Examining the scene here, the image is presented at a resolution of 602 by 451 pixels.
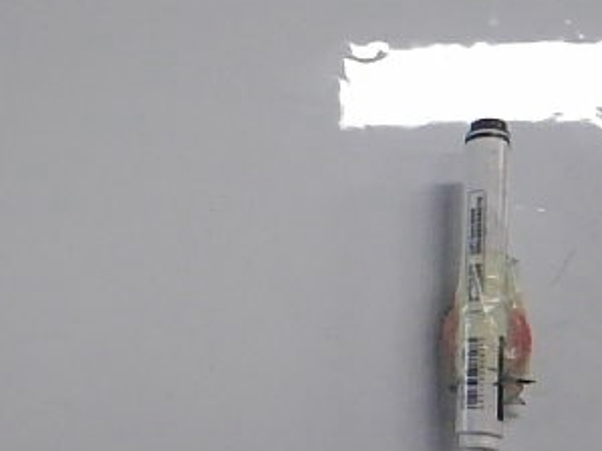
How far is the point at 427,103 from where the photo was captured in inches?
15.37

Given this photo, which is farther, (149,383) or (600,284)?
(600,284)

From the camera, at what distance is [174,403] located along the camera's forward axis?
1.110 feet

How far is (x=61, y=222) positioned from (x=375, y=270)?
11.7cm

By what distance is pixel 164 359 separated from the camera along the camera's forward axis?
0.344 m

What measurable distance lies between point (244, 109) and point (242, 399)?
0.372 feet

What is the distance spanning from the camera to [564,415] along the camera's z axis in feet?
1.147

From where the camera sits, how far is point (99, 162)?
1.217 ft

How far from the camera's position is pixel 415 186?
37.8 cm

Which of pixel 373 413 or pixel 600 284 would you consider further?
pixel 600 284

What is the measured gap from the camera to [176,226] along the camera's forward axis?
36.4 centimetres

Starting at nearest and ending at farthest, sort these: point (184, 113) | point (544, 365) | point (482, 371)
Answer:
point (482, 371), point (544, 365), point (184, 113)

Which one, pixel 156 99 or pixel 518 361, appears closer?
pixel 518 361

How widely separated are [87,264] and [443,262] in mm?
130

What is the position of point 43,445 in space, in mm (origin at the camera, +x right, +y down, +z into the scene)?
(-88, 75, 329)

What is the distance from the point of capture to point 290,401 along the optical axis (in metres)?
0.343

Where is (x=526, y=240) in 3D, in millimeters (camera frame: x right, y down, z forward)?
(82, 6, 373)

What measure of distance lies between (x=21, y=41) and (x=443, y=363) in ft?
0.668

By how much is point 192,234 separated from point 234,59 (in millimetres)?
75

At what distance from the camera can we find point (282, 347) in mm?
350

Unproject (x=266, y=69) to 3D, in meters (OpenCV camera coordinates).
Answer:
(-0.014, -0.061, 0.391)

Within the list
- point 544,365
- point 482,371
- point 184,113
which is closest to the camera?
point 482,371

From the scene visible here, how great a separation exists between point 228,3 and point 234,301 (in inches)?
4.91
